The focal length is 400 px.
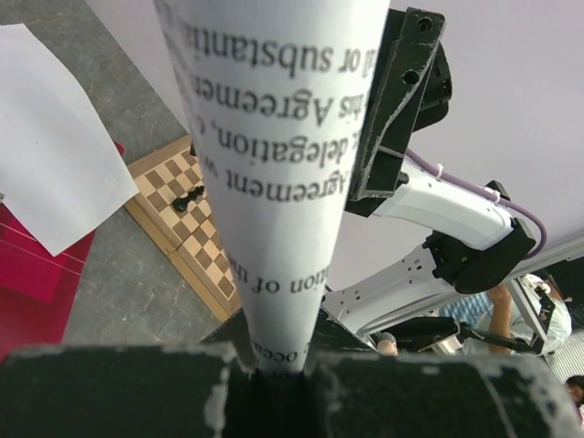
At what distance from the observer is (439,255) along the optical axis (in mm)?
527

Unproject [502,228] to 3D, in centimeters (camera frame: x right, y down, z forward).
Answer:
(23.9, 1.1, 45.0)

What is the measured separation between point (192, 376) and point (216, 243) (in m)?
0.669

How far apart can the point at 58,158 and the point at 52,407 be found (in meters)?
0.587

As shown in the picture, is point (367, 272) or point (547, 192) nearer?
point (547, 192)

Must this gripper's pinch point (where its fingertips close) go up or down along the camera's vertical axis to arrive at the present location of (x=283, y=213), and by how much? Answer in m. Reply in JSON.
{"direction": "up", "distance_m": 0.020}

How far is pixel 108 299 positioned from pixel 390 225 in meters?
0.614

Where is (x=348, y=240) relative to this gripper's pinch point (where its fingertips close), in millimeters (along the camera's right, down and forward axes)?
(136, 32, 789)

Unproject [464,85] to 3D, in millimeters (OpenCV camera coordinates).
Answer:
(312, -243, 717)

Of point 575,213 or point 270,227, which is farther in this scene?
point 575,213

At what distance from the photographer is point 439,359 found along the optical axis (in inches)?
1.29

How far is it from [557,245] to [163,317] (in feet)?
2.591

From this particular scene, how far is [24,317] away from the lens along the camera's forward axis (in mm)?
403

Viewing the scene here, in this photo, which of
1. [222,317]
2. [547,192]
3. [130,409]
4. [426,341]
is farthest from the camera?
[426,341]

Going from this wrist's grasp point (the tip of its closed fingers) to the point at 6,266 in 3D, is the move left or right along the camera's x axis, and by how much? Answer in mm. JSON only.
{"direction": "left", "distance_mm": 299}

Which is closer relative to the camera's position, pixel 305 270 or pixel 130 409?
pixel 130 409

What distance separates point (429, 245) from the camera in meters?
0.542

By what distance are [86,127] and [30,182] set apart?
0.118 metres

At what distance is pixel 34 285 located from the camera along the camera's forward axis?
426mm

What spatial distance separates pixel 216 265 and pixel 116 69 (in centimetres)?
41.6

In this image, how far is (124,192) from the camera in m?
0.555

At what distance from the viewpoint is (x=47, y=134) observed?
529 mm

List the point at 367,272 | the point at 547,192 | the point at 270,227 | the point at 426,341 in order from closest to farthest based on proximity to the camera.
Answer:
the point at 270,227 < the point at 547,192 < the point at 367,272 < the point at 426,341

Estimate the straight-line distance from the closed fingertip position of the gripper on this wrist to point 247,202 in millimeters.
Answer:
90

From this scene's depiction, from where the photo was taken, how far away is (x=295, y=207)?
0.061 m

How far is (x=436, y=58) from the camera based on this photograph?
28.8 centimetres

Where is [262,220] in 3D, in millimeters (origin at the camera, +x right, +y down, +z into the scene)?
(-5, 0, 62)
